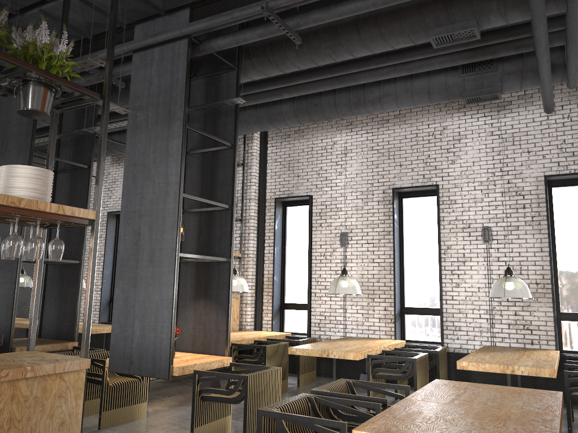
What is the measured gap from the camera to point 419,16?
534cm

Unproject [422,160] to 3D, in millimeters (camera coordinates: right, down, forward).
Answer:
(2331, -792, 8738)

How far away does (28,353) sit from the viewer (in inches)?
138

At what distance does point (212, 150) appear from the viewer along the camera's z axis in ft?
20.6

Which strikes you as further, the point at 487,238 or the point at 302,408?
the point at 487,238

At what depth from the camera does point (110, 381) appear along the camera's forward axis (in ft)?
18.7

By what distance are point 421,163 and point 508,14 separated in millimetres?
3873

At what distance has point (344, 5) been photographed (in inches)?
191

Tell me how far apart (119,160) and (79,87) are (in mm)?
9440

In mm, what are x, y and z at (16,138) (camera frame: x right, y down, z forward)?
(-3662, -914, 6729)

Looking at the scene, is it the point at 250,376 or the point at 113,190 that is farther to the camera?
the point at 113,190

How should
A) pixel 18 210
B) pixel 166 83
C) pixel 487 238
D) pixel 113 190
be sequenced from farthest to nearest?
pixel 113 190 > pixel 487 238 > pixel 166 83 > pixel 18 210

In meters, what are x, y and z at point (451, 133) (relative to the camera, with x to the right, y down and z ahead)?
(2.79, -1.24, 8.57)

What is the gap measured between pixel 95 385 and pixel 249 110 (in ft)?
16.1

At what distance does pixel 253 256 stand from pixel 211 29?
5.38 m

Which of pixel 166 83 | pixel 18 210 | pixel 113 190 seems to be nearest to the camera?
pixel 18 210

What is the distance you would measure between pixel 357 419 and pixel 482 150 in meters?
5.73

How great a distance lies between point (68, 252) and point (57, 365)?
184 inches

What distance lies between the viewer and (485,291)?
7.91 meters

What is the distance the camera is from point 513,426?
115 inches

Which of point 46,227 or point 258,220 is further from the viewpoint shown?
point 258,220

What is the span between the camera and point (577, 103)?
25.3 feet

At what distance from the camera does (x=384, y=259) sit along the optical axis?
880 cm
